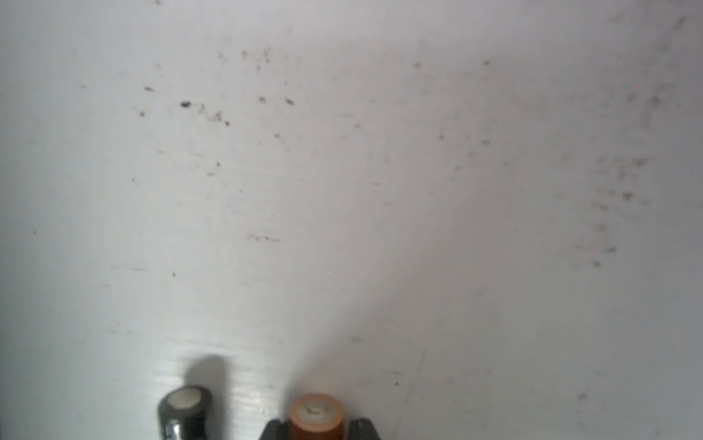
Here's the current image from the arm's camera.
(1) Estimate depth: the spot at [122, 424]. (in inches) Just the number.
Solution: 3.7
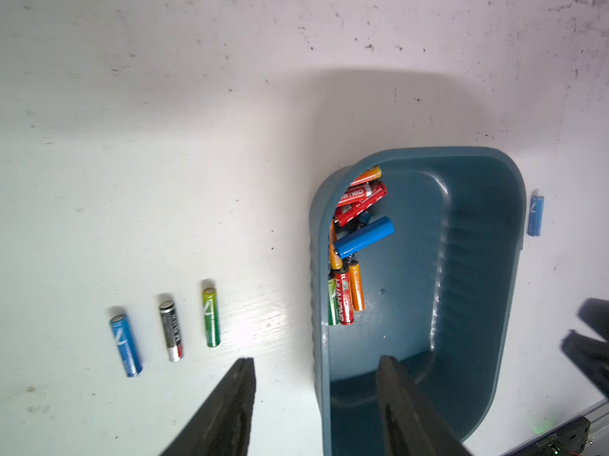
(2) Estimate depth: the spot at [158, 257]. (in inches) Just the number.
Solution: 7.4
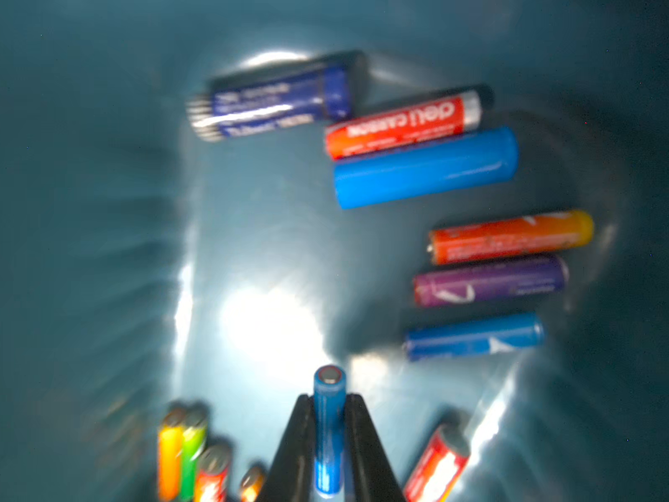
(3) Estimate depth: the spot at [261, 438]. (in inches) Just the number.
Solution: 5.1
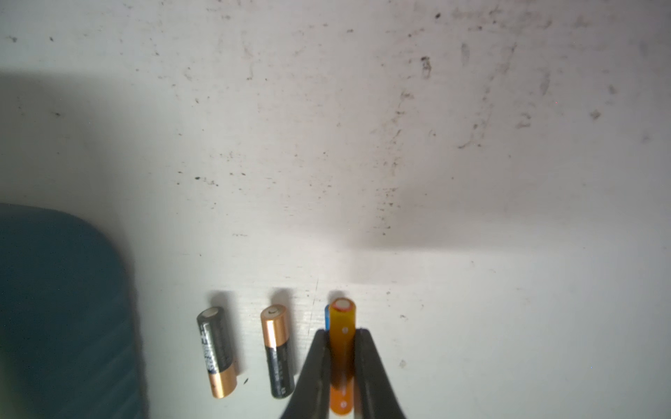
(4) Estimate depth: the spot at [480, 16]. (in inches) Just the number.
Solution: 4.1
